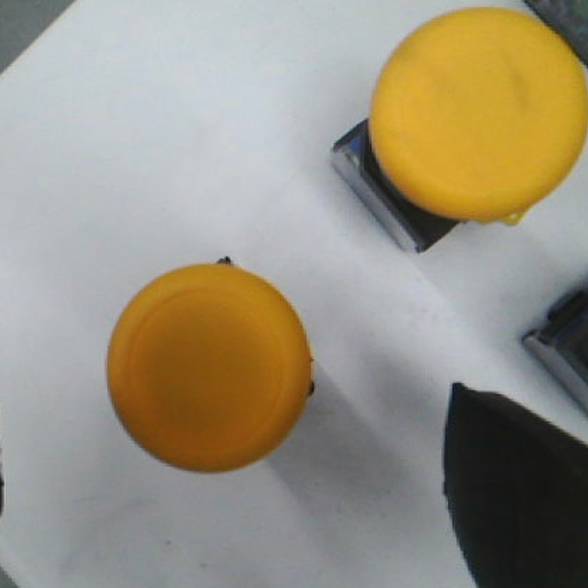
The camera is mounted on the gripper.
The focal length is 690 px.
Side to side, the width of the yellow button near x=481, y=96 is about 3.8 centimeters.
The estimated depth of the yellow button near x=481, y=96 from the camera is 12.4 centimeters.
